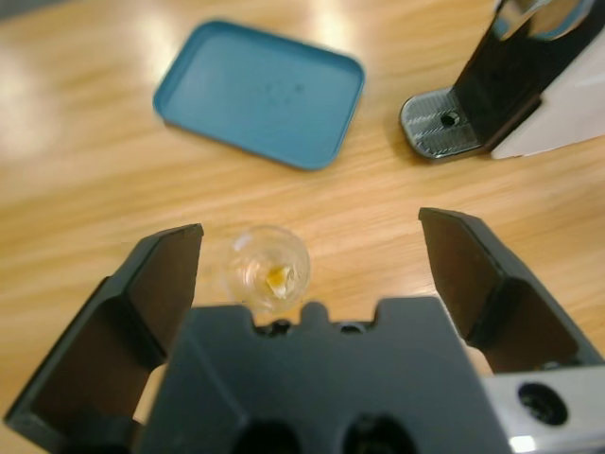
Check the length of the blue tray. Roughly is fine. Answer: About 10 inches.
